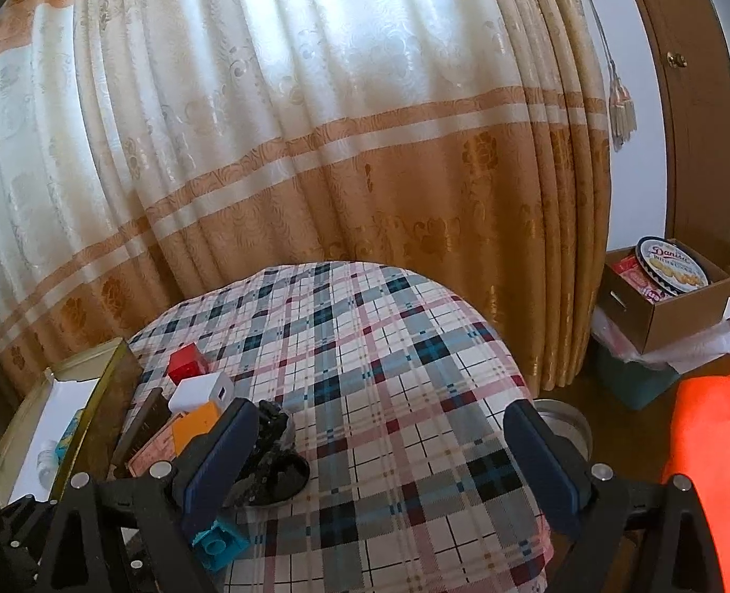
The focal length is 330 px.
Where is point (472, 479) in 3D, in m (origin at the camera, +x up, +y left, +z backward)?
(-0.088, -0.051, -0.133)

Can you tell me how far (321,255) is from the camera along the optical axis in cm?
50.5

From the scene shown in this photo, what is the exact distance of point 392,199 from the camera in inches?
22.58

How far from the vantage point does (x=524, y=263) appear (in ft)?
1.930

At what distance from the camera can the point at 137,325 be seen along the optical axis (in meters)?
0.566

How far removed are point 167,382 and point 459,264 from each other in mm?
549

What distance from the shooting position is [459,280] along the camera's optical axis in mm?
647

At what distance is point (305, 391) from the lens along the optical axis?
0.237m

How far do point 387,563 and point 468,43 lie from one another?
2.255 ft

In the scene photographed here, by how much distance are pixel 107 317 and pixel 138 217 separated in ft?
0.696

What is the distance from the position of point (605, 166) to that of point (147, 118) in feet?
2.772

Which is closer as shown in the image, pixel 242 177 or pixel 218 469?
pixel 218 469

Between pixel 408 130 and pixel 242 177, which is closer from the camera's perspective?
pixel 242 177

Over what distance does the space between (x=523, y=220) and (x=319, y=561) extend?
597 mm

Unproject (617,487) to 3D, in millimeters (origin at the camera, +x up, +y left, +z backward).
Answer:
(-46, -61, -50)

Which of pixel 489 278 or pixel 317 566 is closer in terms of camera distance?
pixel 317 566

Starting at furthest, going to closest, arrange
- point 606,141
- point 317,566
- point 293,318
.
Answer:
point 606,141
point 293,318
point 317,566

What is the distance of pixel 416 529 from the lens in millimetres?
119

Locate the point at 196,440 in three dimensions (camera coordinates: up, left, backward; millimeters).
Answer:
(-41, 50, -79)

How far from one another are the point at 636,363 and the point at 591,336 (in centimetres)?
15.4

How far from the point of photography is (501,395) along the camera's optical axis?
0.564 ft

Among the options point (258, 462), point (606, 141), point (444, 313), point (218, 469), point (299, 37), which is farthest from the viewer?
point (606, 141)

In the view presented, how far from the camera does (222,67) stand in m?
0.366
